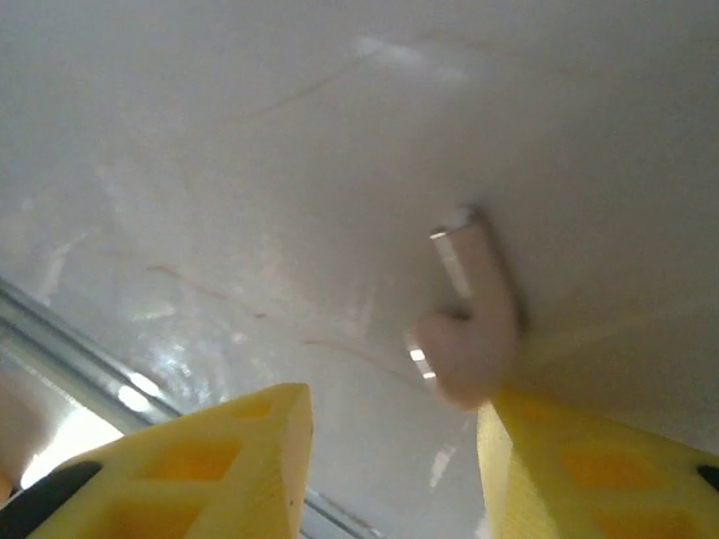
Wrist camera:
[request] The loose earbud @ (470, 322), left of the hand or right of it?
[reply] right
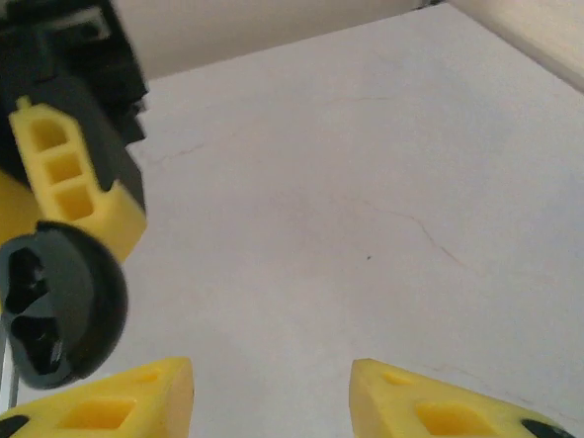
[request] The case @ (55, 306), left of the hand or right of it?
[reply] left
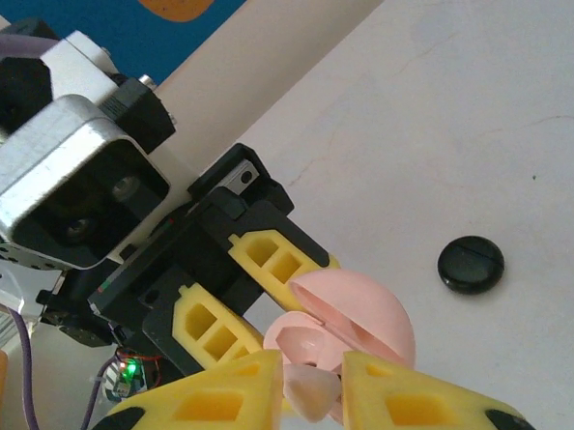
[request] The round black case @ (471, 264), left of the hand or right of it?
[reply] right
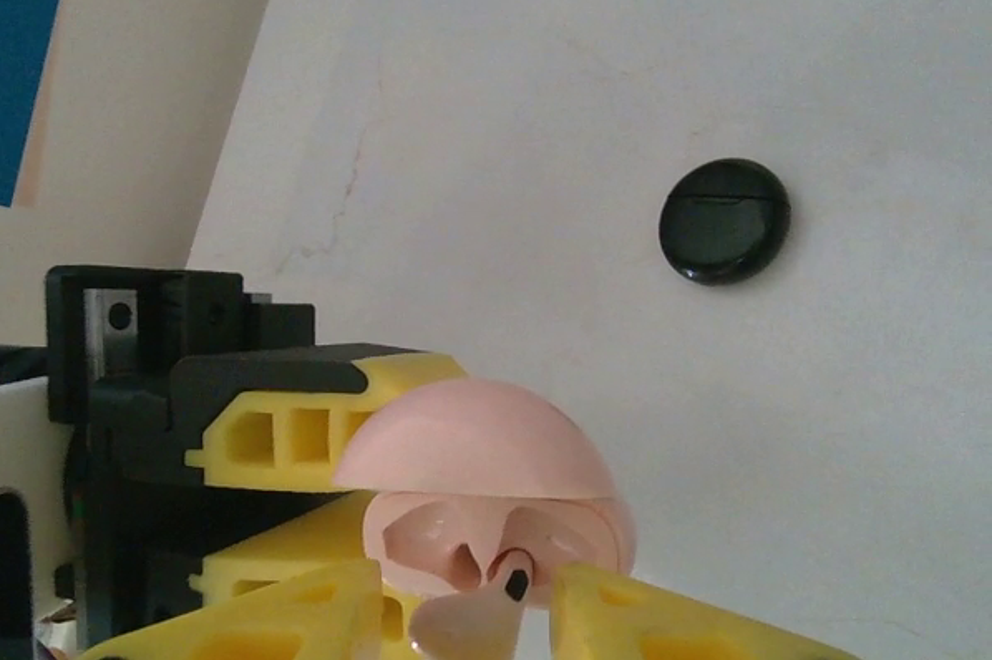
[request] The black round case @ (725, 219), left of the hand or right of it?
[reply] right
